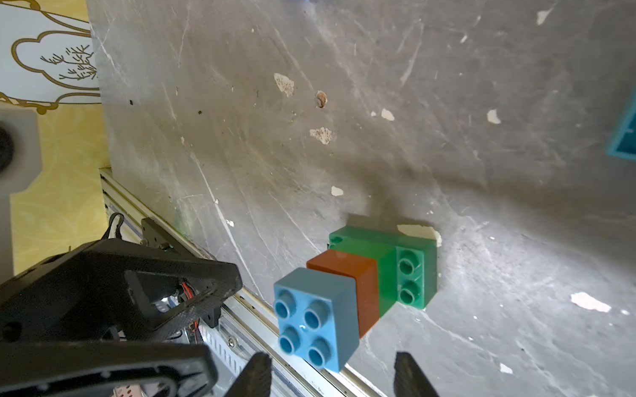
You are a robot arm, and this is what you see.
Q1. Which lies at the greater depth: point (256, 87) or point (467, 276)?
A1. Point (256, 87)

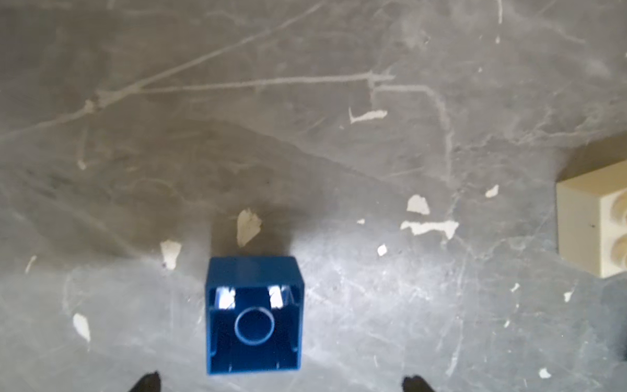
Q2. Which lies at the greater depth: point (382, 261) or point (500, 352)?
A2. Point (500, 352)

